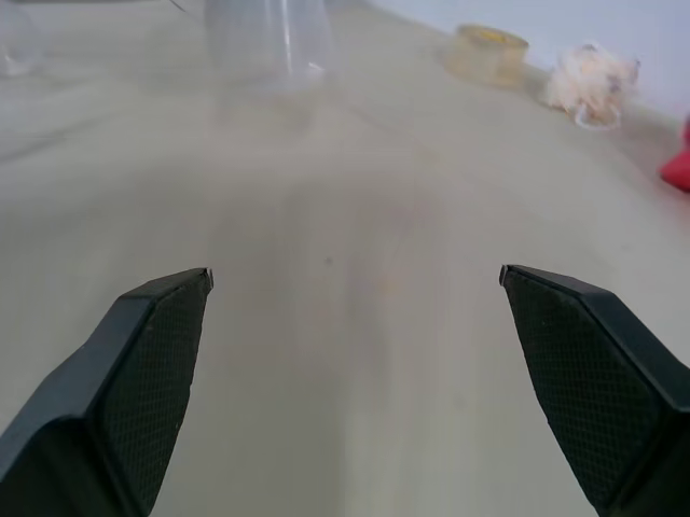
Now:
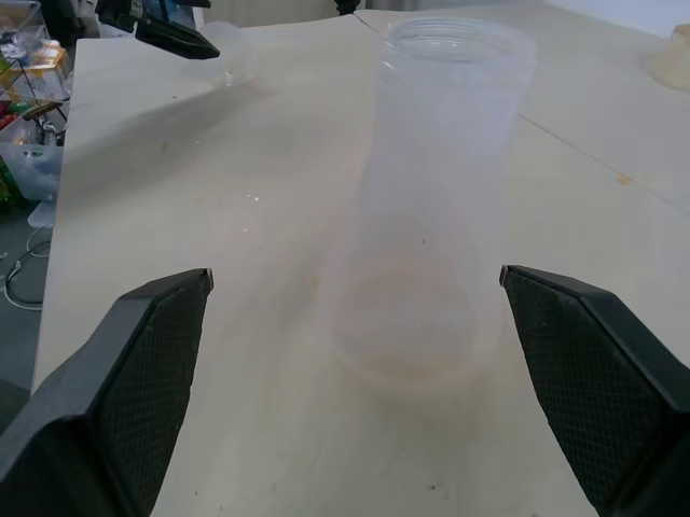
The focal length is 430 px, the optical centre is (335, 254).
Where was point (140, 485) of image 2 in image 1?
on the gripper
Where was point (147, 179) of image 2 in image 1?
out of view
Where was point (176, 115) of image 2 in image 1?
out of view
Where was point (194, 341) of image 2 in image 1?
on the gripper
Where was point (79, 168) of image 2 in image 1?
out of view
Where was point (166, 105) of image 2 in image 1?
out of view
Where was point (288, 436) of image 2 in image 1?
hidden
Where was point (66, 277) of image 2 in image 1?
out of view
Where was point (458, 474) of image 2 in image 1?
[301, 449]
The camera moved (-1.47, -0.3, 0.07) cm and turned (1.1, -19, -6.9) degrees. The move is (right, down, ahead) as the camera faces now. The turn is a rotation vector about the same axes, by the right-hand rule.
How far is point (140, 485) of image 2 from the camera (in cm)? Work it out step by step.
Match in image 1: it moves with the camera, so can't triangulate
Depth by eye ≈ 6.4 cm
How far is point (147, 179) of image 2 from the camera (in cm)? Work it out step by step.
Match in image 1: out of view, so can't triangulate
Depth by eye ≈ 33.9 cm
